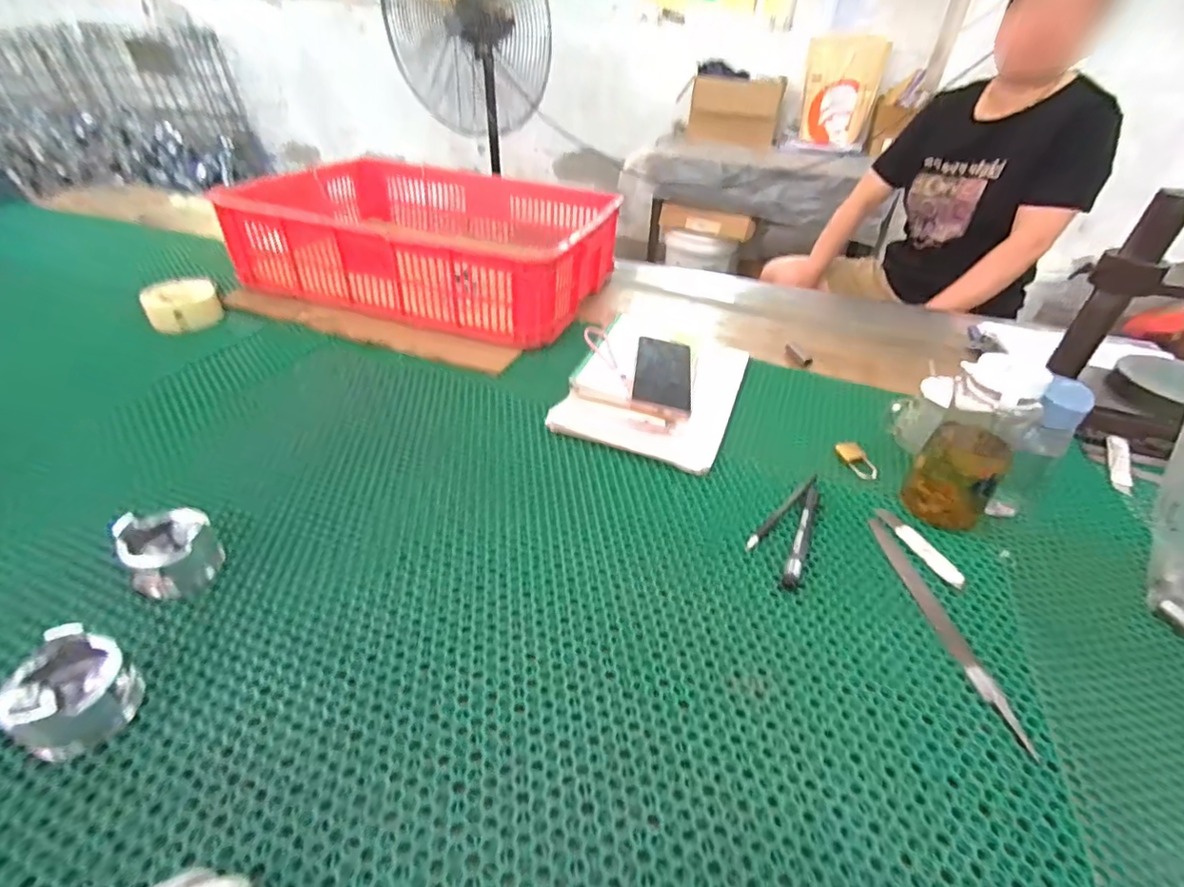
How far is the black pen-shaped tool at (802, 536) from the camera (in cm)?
55.6
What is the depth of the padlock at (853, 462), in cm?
66.3
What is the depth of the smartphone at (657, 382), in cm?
71.7
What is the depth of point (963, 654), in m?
0.487
